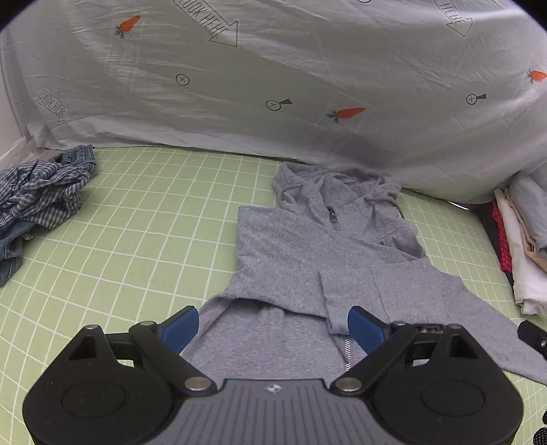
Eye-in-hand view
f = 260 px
The straight-line distance between the spot at x=104, y=216 and the grey hoodie near x=308, y=260 is 0.336 m.
Seen from the camera, the grey hoodie near x=308, y=260 lies at a depth of 0.350 m.
The image puts the spot at x=139, y=211 at a depth of 0.375 m.
The estimated depth of the spot at x=84, y=82 from the camera is 0.373 m.
The distance of the spot at x=90, y=150 from the spot at x=84, y=82 is about 0.179 m.
The camera is separated from the spot at x=381, y=119 by 0.417 m.
Of the spot at x=337, y=343 and the spot at x=151, y=114, the one with the larger depth is the spot at x=151, y=114.
